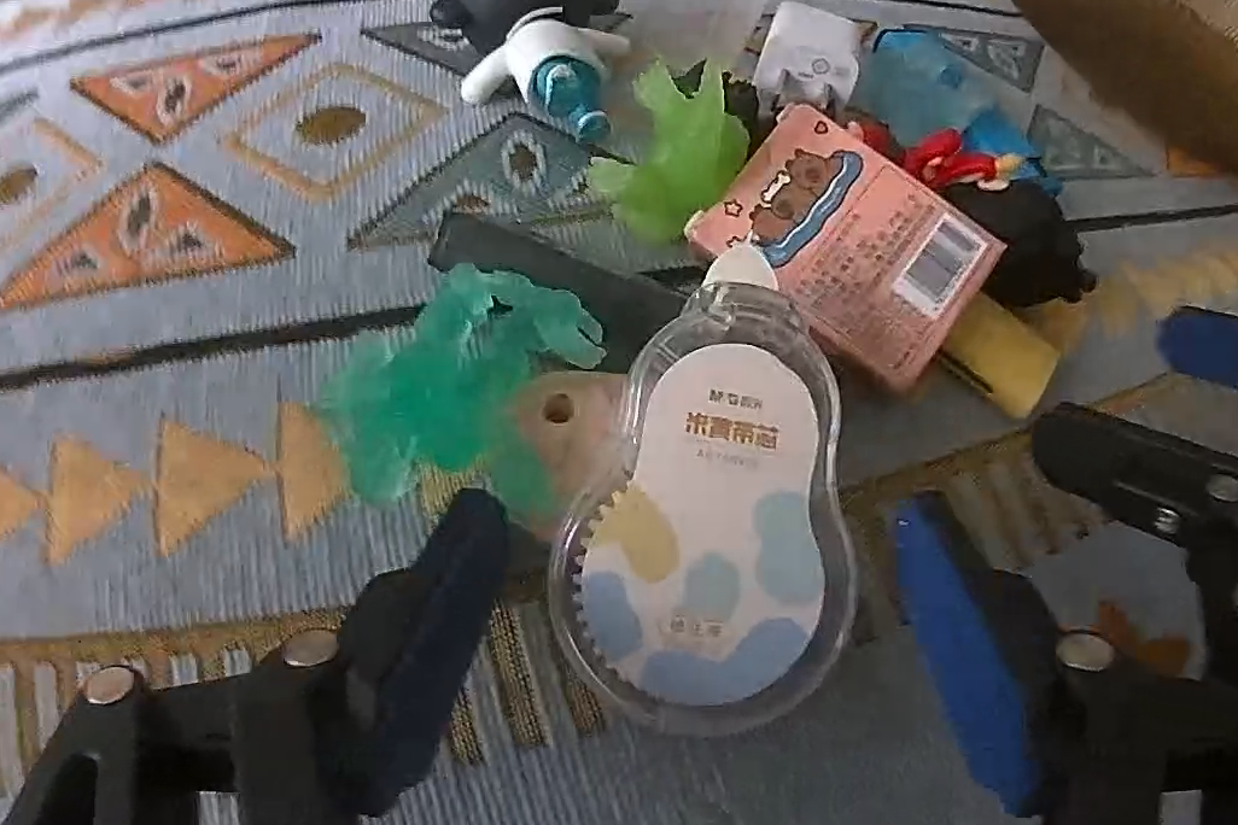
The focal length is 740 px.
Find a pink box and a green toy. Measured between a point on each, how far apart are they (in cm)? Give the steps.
Pink box: pixel (881, 264), depth ≈ 14.8 cm
Green toy: pixel (700, 145), depth ≈ 14.9 cm
Gap in the image plane ≈ 4.4 cm
Depth gap = 14.9 − 14.8 = 0.1 cm
Distance = √(gap in the image plane² + depth gap²) = √(4.4² + 0.1²) = 4.4 cm
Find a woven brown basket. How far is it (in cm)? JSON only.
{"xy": [1209, 58], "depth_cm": 19.6}
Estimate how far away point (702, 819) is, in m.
0.101
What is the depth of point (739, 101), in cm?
17.8
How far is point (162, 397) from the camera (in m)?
0.120
